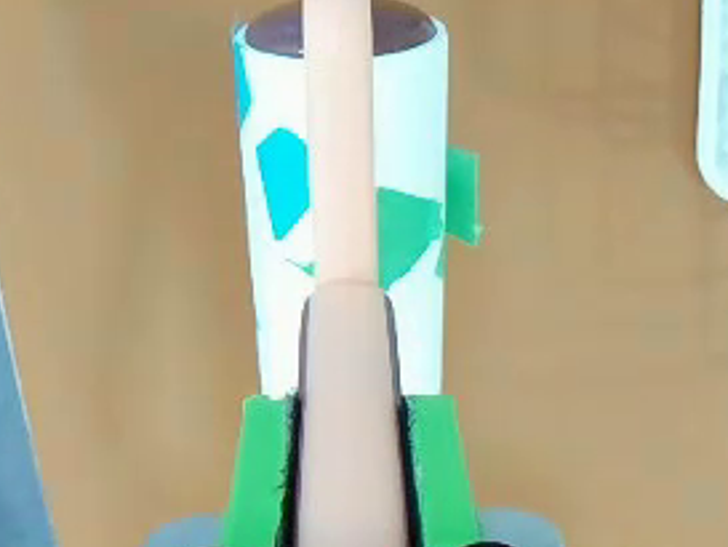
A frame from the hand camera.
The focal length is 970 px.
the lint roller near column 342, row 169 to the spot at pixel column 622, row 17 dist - 14.5 inches
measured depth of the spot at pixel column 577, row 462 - 22.2 inches
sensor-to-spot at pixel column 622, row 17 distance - 18.6 inches
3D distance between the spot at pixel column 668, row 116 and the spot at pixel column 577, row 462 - 8.3 inches
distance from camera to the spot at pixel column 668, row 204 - 20.1 inches
